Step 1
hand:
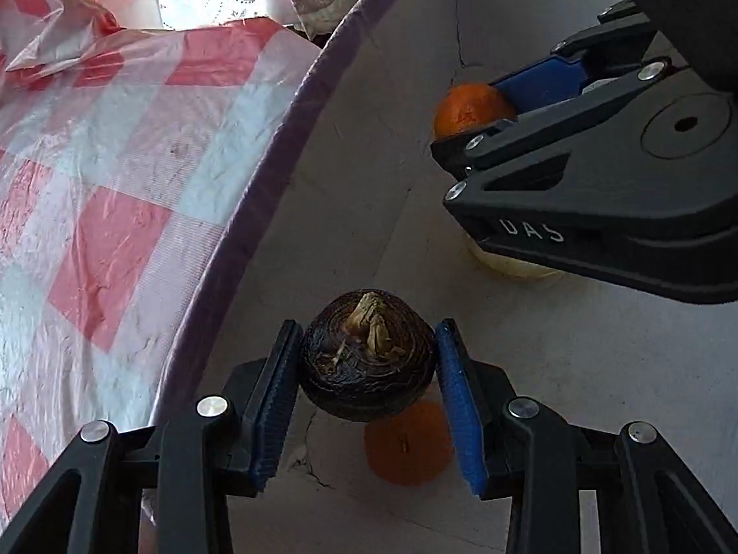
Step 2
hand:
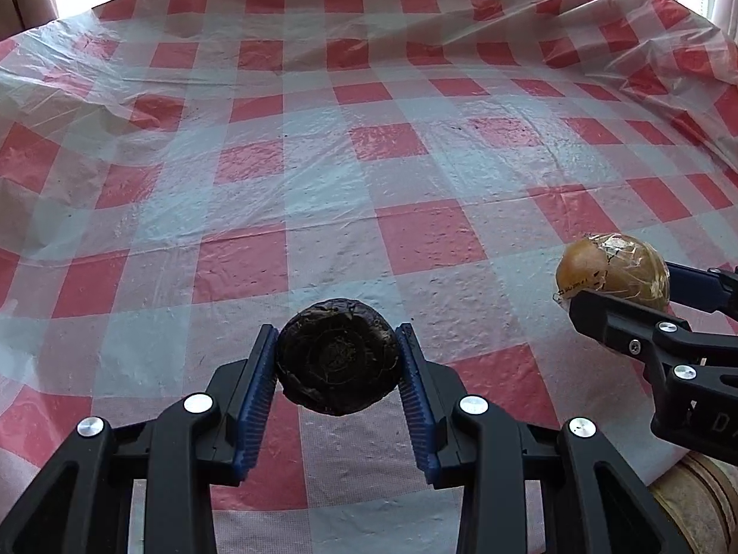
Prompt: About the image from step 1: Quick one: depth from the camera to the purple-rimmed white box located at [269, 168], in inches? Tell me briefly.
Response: It's about 4.9 in away.

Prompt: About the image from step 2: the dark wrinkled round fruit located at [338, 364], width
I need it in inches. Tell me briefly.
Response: Just about 1.5 in.

